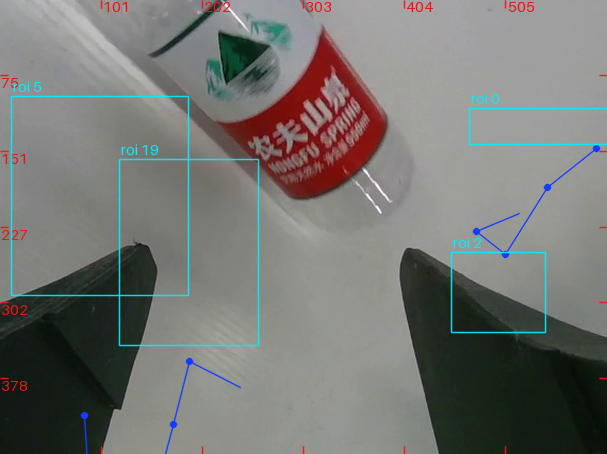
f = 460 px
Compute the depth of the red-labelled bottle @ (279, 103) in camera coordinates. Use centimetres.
The red-labelled bottle @ (279, 103) sits about 18.4 centimetres away.

